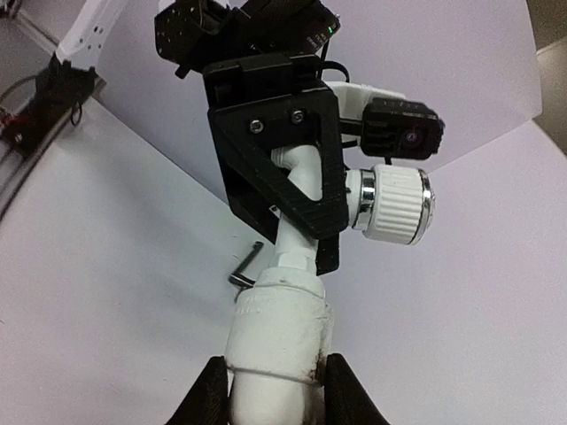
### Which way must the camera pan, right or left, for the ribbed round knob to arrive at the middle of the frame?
Right

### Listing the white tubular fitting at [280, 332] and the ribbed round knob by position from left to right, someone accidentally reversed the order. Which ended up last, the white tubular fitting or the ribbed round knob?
The white tubular fitting

